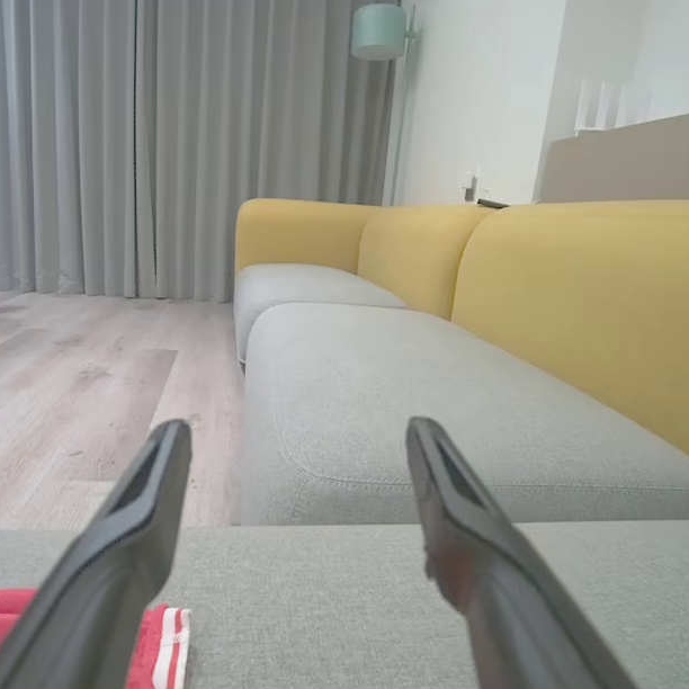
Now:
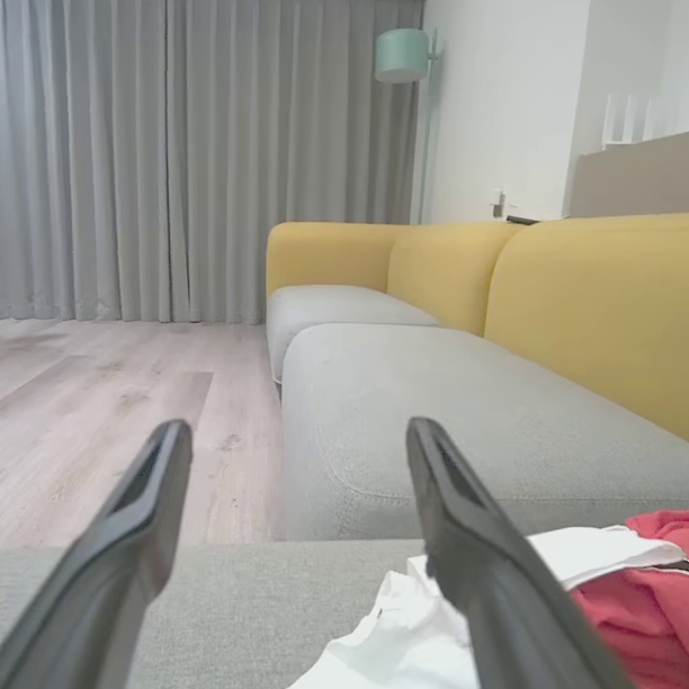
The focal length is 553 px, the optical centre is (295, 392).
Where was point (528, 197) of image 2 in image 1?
[500, 181]
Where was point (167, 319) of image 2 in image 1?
[132, 294]
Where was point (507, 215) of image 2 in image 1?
[478, 199]
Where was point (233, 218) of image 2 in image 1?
[203, 193]
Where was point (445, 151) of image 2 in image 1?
[419, 132]
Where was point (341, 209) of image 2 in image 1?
[313, 188]
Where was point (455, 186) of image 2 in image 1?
[428, 168]
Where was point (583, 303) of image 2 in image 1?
[550, 288]
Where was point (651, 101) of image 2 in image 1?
[625, 89]
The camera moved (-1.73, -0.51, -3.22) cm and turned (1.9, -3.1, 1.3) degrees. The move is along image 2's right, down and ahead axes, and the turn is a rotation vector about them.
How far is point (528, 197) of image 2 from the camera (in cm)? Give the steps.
In image 1: (500, 181)
Lens distortion: small
Corrected for the turn = (500, 181) rotated by (-1.9, 3.1, -1.3) degrees = (527, 193)
Parallax in y = 193 − 197 = -4 px, too small to triangulate
Depth ≈ 200.0 cm
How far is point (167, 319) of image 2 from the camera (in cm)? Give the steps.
In image 1: (132, 294)
Lens distortion: small
Corrected for the turn = (132, 294) rotated by (-1.9, 3.1, -1.3) degrees = (163, 317)
Parallax in x = 163 − 167 = -4 px, too small to triangulate
Depth ≈ 361.4 cm
